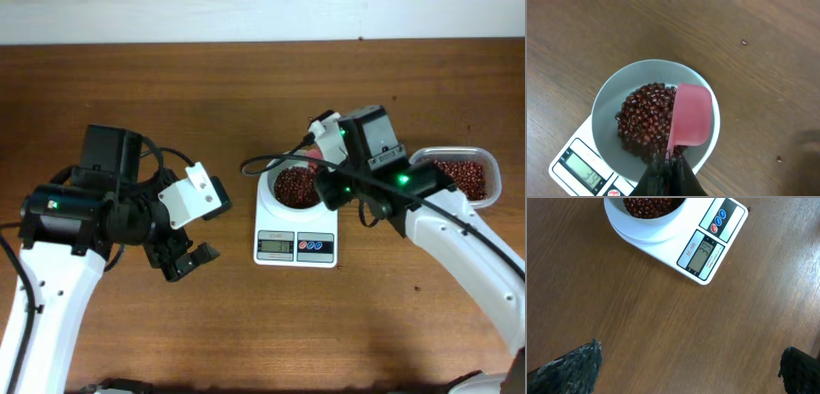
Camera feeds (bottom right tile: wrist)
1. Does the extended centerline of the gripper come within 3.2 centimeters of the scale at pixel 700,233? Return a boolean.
true
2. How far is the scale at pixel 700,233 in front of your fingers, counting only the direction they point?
0.251 meters
